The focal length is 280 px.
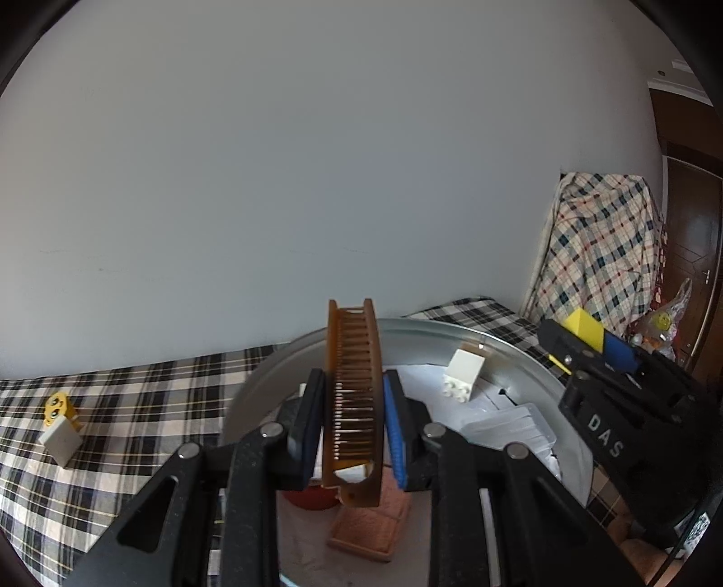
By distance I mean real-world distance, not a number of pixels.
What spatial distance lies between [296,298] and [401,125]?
27.6 centimetres

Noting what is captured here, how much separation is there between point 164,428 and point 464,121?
0.564 metres

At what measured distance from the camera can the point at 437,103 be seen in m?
0.310

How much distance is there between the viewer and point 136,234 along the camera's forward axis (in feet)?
0.810

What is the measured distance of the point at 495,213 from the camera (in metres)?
0.434

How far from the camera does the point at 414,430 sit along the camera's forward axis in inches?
3.07

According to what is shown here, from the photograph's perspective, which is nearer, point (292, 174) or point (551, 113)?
point (292, 174)

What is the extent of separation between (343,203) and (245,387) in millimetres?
248

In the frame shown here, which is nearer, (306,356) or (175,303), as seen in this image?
(306,356)

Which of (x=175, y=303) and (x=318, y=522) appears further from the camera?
(x=175, y=303)

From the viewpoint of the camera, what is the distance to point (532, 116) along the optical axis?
0.376m

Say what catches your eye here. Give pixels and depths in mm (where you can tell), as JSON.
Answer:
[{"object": "round metal basin", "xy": [519, 372], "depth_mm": 227}, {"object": "clear plastic packet", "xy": [511, 427]}, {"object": "white toy block", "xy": [464, 375], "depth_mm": 241}, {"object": "amber comb", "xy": [354, 398], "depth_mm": 109}, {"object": "black-and-white checked cloth", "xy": [136, 393], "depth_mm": 241}]

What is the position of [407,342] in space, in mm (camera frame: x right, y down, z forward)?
(58, 37, 292)

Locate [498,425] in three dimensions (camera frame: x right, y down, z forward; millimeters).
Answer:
(121, 98, 194)

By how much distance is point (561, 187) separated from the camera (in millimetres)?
472

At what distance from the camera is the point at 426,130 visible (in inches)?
12.81

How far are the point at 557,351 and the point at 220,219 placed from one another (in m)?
0.336

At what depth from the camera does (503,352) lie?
0.241m
